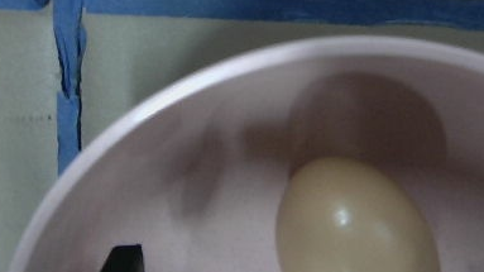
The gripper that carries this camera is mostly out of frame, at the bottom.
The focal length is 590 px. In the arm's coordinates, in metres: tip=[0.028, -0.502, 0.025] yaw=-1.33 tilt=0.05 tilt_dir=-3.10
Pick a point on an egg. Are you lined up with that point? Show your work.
Egg: at (355, 243)
Where the gripper would land: (313, 260)
Error right in the image: about 0.010 m
Error up in the image: about 0.008 m
Image right, in the arm's axes = (cos(yaw), sin(yaw)) = (cos(-1.33), sin(-1.33)) = (0.238, -0.971)
Image up, in the arm's axes = (-sin(yaw), cos(yaw)) = (0.971, 0.238)
Move = error right * image right + error up * image up = 0.010 * (0.238, -0.971) + 0.008 * (0.971, 0.238) = (0.010, -0.008) m
Goal = tip + move = (0.028, -0.502) + (0.010, -0.008) = (0.038, -0.510) m
Length of the move = sqrt(0.010^2 + (-0.008)^2) = 0.013 m
Lined up (within 0.02 m)? 0.013 < 0.02, so yes
